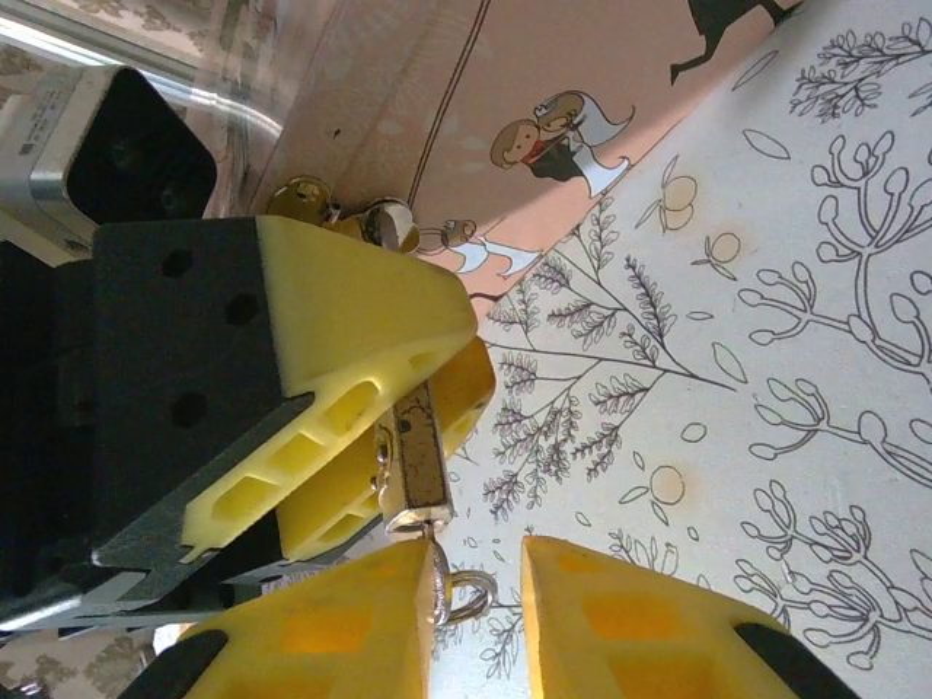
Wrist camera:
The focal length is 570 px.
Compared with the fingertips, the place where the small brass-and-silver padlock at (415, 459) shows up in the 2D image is higher.
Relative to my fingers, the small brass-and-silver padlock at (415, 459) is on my left.
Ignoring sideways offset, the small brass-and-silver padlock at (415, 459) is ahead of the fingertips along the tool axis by 0.015 m.
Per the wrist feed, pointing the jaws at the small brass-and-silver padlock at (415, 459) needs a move up.
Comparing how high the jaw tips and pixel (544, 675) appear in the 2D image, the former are higher.
